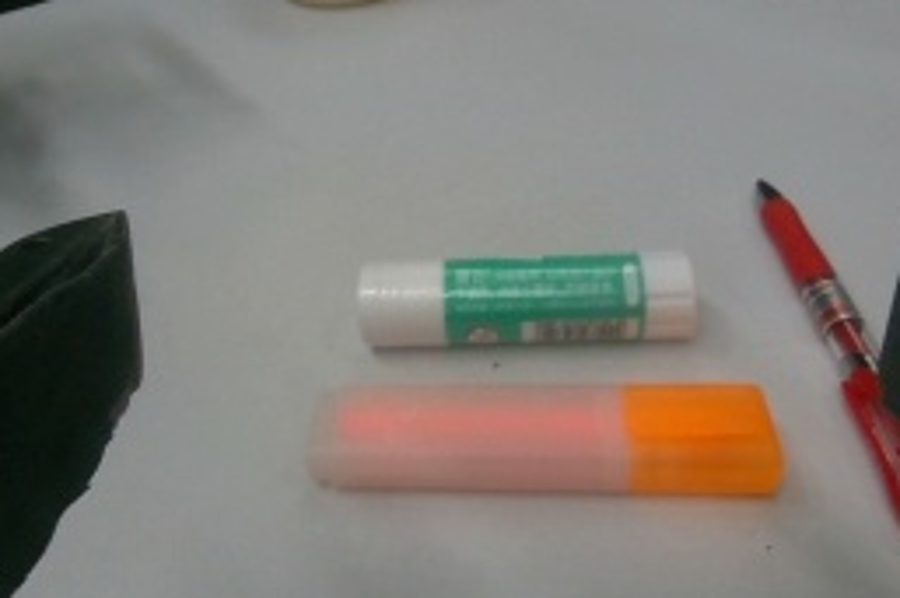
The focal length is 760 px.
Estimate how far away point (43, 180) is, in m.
0.336
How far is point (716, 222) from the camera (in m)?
0.267
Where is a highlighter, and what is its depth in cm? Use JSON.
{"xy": [663, 435], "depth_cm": 18.0}
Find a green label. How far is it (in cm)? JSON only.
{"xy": [520, 299], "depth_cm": 21.5}
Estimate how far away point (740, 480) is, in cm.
17.6
